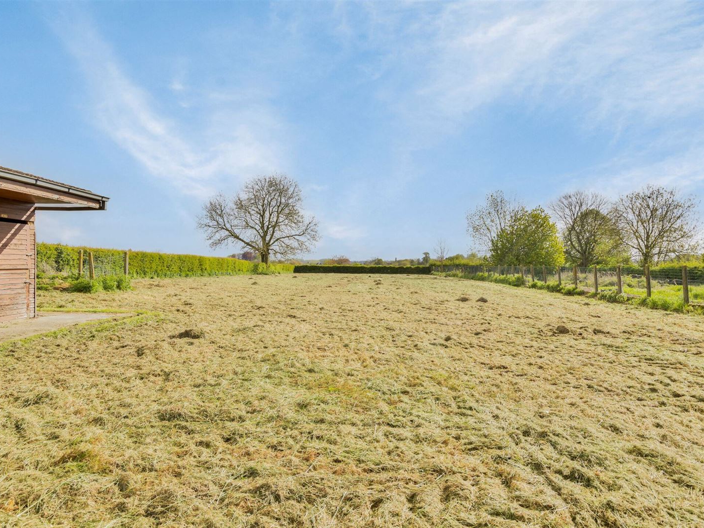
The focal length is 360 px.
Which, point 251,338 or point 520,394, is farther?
point 251,338

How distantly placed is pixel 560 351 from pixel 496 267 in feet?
79.9

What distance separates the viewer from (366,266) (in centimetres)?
4872

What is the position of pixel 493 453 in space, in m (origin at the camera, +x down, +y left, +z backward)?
(1.32, -0.99, -2.52)

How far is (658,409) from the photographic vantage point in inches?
131

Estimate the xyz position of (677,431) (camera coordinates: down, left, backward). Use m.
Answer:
(1.36, -2.65, -2.90)

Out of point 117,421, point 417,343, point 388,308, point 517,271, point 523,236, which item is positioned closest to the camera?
point 117,421

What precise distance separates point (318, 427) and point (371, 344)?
289 centimetres

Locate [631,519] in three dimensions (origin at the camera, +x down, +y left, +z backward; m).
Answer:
(1.35, -1.48, -1.89)

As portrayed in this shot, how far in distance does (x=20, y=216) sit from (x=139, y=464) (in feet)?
24.3

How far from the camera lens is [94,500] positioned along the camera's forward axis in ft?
6.85

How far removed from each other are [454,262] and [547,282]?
26.6 m

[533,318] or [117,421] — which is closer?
[117,421]

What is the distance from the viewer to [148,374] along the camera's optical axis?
4237 mm

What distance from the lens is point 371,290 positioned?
16.2m

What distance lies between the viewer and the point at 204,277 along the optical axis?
25.0 metres

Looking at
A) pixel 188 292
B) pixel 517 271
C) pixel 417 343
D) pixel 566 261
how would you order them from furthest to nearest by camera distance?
pixel 566 261 > pixel 517 271 > pixel 188 292 > pixel 417 343

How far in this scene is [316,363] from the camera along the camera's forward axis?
15.2ft

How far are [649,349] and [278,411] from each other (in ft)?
19.1

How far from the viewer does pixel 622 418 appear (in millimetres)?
3115

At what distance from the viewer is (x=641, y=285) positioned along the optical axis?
1483 cm

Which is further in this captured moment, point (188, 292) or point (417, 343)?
point (188, 292)

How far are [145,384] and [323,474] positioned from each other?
261 cm
